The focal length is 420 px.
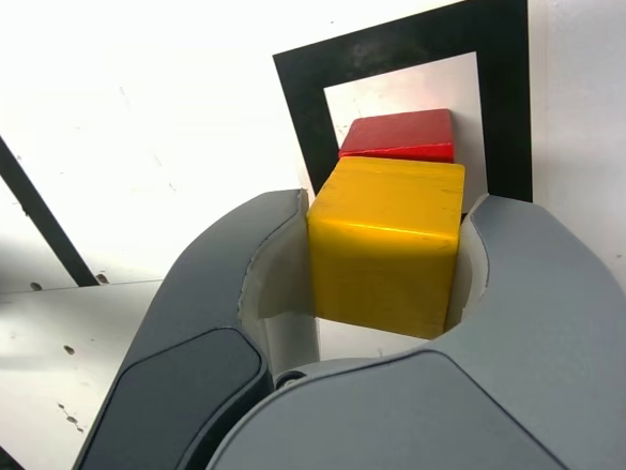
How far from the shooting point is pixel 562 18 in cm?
14.7

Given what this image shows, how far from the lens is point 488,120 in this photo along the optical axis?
171 mm

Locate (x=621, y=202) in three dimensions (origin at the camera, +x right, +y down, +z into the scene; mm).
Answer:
(131, -14, 177)

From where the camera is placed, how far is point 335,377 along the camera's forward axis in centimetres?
6.0

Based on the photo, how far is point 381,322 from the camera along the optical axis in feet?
0.390

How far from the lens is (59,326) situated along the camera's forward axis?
0.322 m

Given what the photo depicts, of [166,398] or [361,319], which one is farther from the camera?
[361,319]

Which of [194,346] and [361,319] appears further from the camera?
[361,319]

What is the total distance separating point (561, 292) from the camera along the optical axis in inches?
2.79

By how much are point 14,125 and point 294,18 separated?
0.171 metres

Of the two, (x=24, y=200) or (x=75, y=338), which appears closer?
(x=24, y=200)

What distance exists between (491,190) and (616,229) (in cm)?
5.7

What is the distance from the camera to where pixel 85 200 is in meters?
0.244

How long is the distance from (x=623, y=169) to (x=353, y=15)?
0.125m

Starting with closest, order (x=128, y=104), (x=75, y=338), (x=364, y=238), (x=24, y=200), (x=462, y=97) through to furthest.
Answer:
1. (x=364, y=238)
2. (x=462, y=97)
3. (x=128, y=104)
4. (x=24, y=200)
5. (x=75, y=338)

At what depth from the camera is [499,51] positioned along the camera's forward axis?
157mm

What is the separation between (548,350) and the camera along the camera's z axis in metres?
0.061

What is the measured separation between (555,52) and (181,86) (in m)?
0.156

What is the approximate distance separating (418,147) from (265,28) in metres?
0.084

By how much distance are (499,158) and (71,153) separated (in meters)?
0.220

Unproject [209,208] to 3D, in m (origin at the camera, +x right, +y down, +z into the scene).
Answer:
(-0.057, -0.015, 0.227)

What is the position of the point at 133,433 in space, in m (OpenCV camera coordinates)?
(-0.026, 0.029, 0.060)

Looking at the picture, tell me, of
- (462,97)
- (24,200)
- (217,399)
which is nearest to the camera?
(217,399)
